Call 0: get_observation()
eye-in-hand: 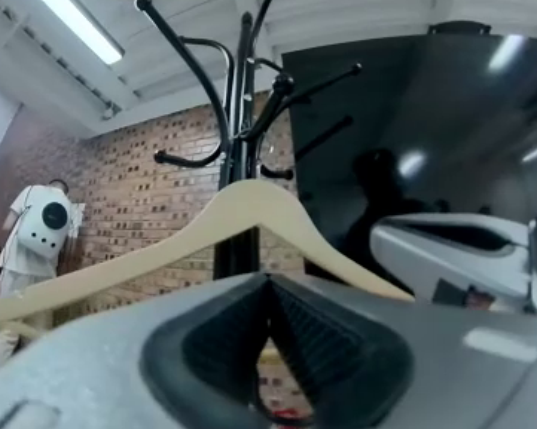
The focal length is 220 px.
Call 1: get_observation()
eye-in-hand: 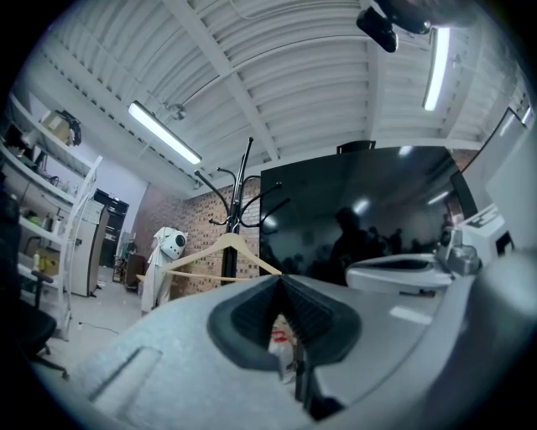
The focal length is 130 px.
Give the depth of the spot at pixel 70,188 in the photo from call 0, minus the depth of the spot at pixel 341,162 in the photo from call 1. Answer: 44.0 inches
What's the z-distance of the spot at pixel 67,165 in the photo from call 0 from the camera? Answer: ~69.7 inches
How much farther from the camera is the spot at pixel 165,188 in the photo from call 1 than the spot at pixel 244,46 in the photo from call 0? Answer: 67.7 inches
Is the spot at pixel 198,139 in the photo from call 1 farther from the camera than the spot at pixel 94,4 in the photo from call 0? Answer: yes
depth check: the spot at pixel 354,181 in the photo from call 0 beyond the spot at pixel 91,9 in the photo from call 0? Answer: no
